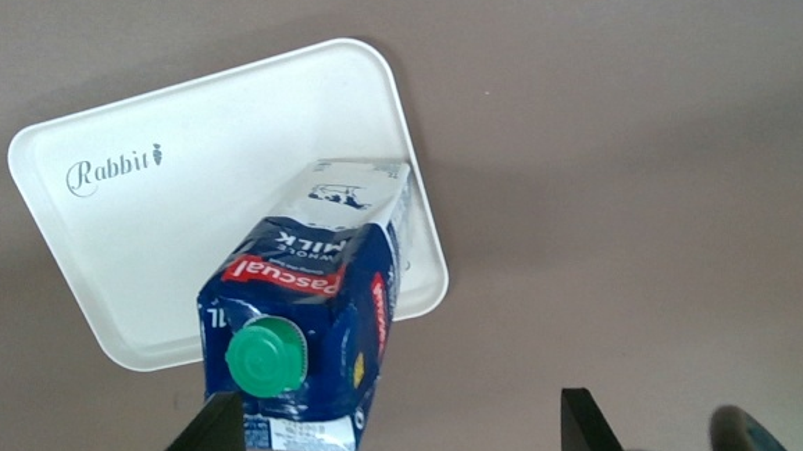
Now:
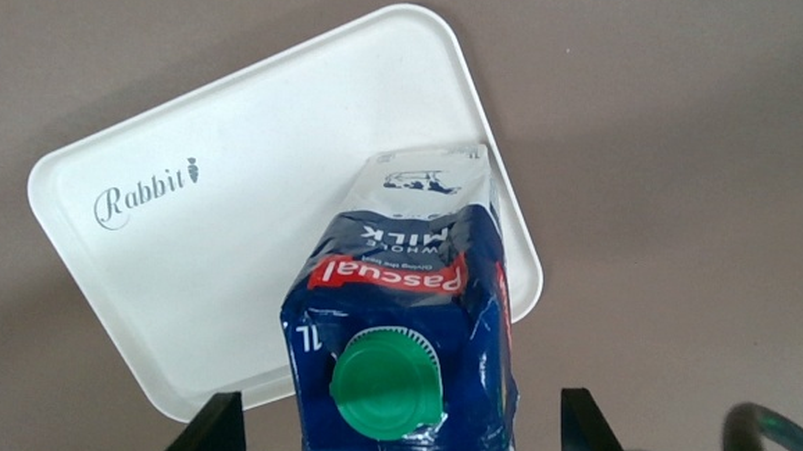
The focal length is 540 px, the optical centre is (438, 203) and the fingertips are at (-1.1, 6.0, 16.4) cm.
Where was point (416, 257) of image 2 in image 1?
[313, 262]
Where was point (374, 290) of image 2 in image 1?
[270, 287]
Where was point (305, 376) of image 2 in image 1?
[211, 345]
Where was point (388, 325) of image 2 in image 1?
[274, 315]
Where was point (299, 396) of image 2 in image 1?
[205, 359]
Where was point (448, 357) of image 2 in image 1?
[312, 343]
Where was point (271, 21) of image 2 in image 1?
[236, 37]
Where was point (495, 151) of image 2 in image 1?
[416, 170]
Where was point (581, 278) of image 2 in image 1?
[482, 284]
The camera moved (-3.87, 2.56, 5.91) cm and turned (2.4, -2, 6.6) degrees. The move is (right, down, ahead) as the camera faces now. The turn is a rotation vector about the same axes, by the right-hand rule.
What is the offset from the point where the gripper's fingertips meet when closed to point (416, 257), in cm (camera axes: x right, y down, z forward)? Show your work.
Same point in image 1: (313, 262)
Lens distortion: small
With the camera's turn undone = (313, 262) rotated by (-2.4, 2, -6.6) degrees = (341, 297)
Parallax in x = 341 - 416 = -75 px
Pixels from centre = 341 - 438 = -97 px
Depth = (focal length * move right - pixels from centre * move ahead) / parallax = (540 * (-3.87) - (-97) * 5.91) / (-75) = (-2089.8 - (-573.27)) / (-75) = -1516.53 / (-75) = 20.2 cm
Right of the camera = (x - centre x) * depth / focal length = (416 - 438) * 20.2 / 540 = -0.8 cm
Down from the camera = (y - centre y) * depth / focal length = (257 - 203) * 20.2 / 540 = 2.0 cm
From the fingertips = (right, down, depth) - fingertips = (-0.8, 2.0, 20.2) - (-1.1, 6.0, 16.4) = (0.3, -4.0, 3.8) cm
Would closing now pinch that exact spot? no
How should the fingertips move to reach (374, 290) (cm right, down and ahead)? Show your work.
Same point in image 1: (270, 287)
Lens distortion: small
With the camera's turn undone = (270, 287) rotated by (-2.4, 2, -6.6) degrees = (301, 327)
Parallax in x = 301 - 374 = -73 px
Pixels from centre = 301 - 438 = -137 px
Depth = (focal length * move right - pixels from centre * move ahead) / parallax = (540 * (-3.87) - (-137) * 5.91) / (-73) = (-2089.8 - (-809.67)) / (-73) = -1280.13 / (-73) = 17.5 cm
Right of the camera = (x - centre x) * depth / focal length = (374 - 438) * 17.5 / 540 = -2.1 cm
Down from the camera = (y - centre y) * depth / focal length = (290 - 203) * 17.5 / 540 = 2.8 cm
From the fingertips = (right, down, depth) - fingertips = (-2.1, 2.8, 17.5) - (-1.1, 6.0, 16.4) = (-1.0, -3.2, 1.1) cm
Would closing now pinch that exact spot? no
